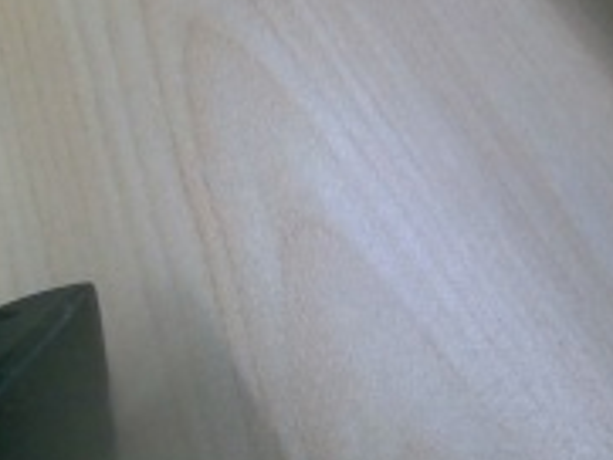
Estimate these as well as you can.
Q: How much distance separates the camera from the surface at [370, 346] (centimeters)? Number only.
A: 10.0
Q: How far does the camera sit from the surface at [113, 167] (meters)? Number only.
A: 0.119
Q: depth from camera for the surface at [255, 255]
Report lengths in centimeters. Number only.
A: 10.9
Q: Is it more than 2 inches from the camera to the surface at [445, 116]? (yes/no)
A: yes
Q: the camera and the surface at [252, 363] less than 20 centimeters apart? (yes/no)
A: yes
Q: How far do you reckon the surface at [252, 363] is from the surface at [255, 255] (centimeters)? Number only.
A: 1.6
